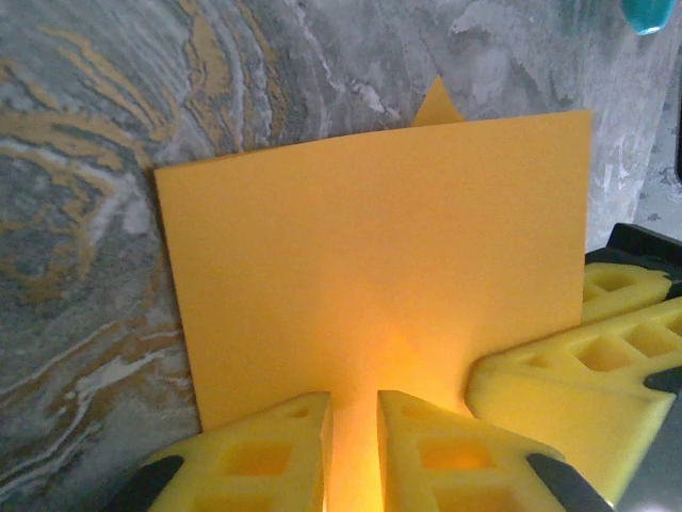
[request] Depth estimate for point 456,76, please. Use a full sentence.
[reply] The camera is separated from point 456,76 by 106 millimetres.
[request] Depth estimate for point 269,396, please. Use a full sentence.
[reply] The camera is separated from point 269,396 by 77 millimetres.
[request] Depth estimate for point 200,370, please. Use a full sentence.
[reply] The camera is separated from point 200,370 by 67 millimetres.
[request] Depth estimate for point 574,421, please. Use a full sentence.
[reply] The camera is separated from point 574,421 by 91 millimetres.
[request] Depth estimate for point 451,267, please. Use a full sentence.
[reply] The camera is separated from point 451,267 by 94 millimetres.
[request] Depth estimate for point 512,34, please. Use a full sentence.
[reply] The camera is separated from point 512,34 by 125 millimetres.
